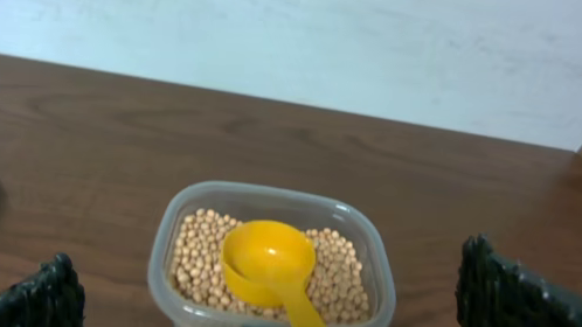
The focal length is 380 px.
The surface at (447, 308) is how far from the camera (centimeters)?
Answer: around 35.3 cm
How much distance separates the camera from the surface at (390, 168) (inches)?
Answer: around 19.9 in
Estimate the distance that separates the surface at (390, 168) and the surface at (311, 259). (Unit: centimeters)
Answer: around 27.6 cm
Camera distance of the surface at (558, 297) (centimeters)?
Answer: around 6.8 cm
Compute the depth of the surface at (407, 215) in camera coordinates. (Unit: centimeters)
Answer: around 44.1 cm
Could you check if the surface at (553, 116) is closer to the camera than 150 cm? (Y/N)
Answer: Y
